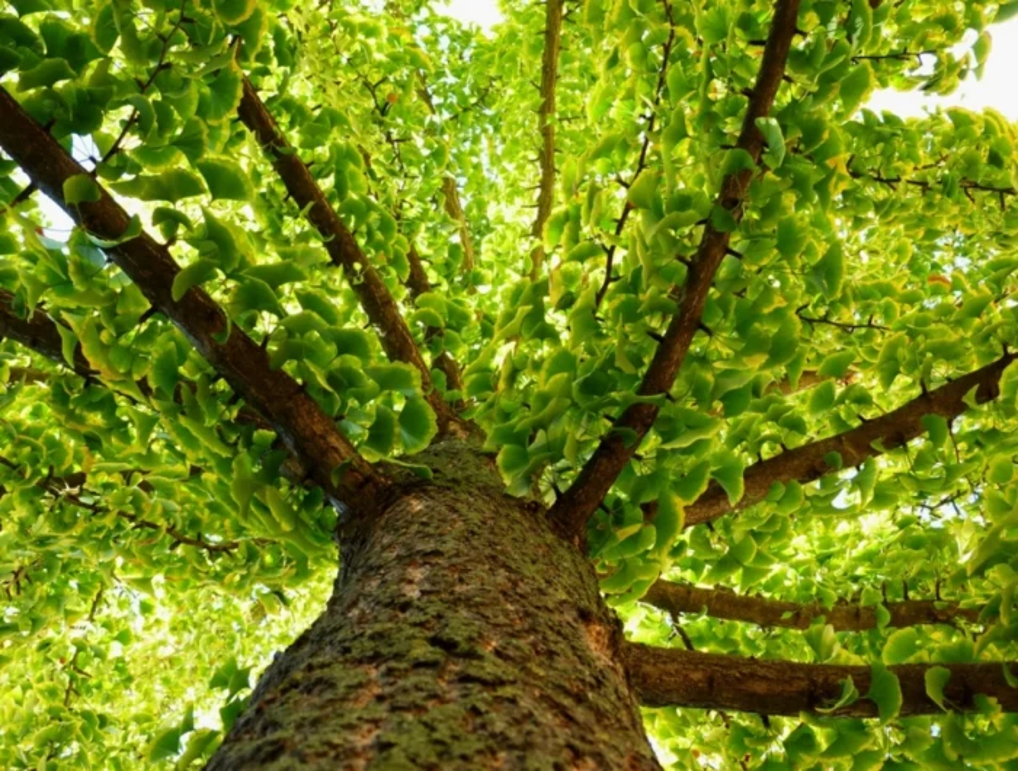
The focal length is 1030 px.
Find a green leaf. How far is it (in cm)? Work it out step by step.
Position in the image: (162, 186)
Edges: (112, 188), (204, 185)
Apparent size = √((204 - 112)² + (188 - 185)²) = 92 px
Physical size ≈ 7.0 cm
Distance = focal length · physical size / apparent size = 1030 · 7.0 / 92 = 78.4 cm
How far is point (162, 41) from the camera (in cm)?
82.7
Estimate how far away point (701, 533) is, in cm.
114.4
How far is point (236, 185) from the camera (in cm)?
83.8
